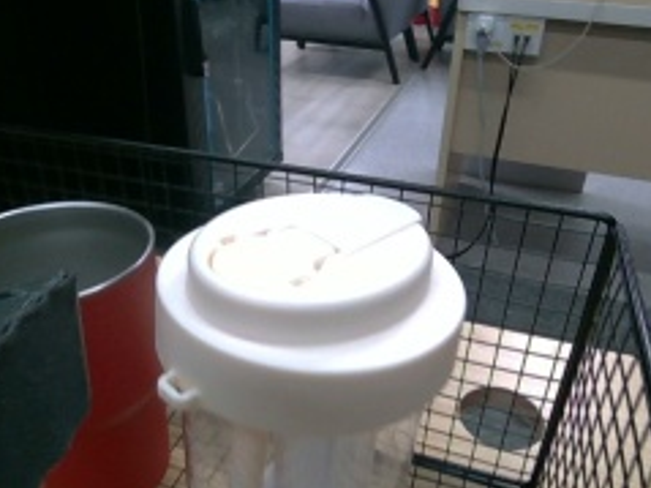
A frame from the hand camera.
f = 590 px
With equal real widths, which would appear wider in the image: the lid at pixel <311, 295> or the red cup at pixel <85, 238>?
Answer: The lid
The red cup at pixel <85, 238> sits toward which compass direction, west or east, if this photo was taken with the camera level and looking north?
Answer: West
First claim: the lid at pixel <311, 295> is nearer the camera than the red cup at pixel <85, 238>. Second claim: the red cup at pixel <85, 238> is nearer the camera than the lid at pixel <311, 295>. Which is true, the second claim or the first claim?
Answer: The first claim
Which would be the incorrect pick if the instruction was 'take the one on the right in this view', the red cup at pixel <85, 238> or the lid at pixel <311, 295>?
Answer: The red cup
